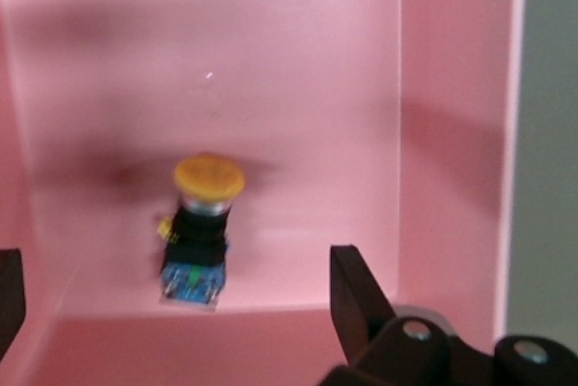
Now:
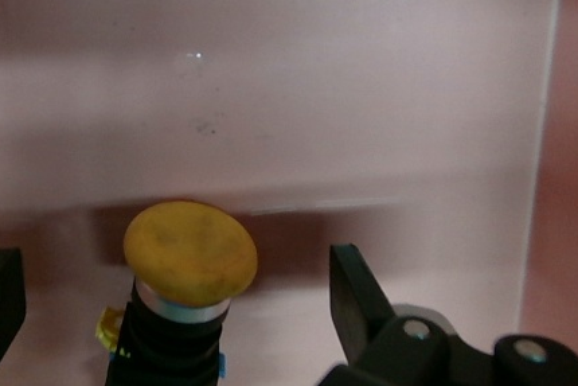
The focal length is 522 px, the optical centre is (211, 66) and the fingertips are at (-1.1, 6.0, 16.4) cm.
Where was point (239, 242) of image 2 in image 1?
[235, 171]
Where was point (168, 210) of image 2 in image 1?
[196, 157]
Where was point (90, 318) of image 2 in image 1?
[154, 225]
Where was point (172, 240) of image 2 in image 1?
[199, 170]
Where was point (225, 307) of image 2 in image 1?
[228, 207]
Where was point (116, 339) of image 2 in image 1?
[169, 234]
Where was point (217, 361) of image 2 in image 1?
[224, 241]
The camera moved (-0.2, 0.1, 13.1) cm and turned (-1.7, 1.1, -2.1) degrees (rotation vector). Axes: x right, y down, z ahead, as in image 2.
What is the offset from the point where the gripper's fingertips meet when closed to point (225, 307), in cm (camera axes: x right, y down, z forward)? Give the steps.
Same point in image 1: (228, 207)
Lens distortion: small
Without the rotation = (228, 207) rotated by (1.7, -1.1, 2.1) degrees = (213, 191)
Shift in y = 191 - 307 = -116 px
Pixels from centre = 191 - 66 = 125 px
Depth = (focal length · move down - pixels from centre · move ahead) / shift = (522 · 0.1 - 125 · 13.1) / (-116) = (52.2 - 1637.5) / (-116) = -1585.3 / (-116) = 13.7 cm
Right of the camera = (x - centre x) · depth / focal length = (225 - 211) · 13.7 / 522 = 0.4 cm
Down from the camera = (y - centre y) · depth / focal length = (307 - 66) · 13.7 / 522 = 6.3 cm
From the fingertips = (right, down, depth) - fingertips = (0.4, 6.3, 13.7) - (-1.1, 6.0, 16.4) = (1.5, 0.3, -2.7) cm
If I closed now, would that point be between the fingertips? maybe
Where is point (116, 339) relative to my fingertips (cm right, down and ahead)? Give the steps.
Same point in image 1: (169, 234)
Lens distortion: small
Without the rotation = (169, 234) rotated by (1.7, -1.1, 2.1) degrees = (154, 216)
Shift in y = 216 - 339 = -123 px
Pixels from centre = 216 - 66 = 150 px
Depth = (focal length · move down - pixels from centre · move ahead) / shift = (522 · 0.1 - 150 · 13.1) / (-123) = (52.2 - 1965) / (-123) = -1912.8 / (-123) = 15.6 cm
Right of the camera = (x - centre x) · depth / focal length = (116 - 211) · 15.6 / 522 = -2.8 cm
Down from the camera = (y - centre y) · depth / focal length = (339 - 66) · 15.6 / 522 = 8.2 cm
From the fingertips = (right, down, depth) - fingertips = (-2.8, 8.2, 15.6) - (-1.1, 6.0, 16.4) = (-1.7, 2.2, -0.8) cm
If I closed now, would that point be between the fingertips? no
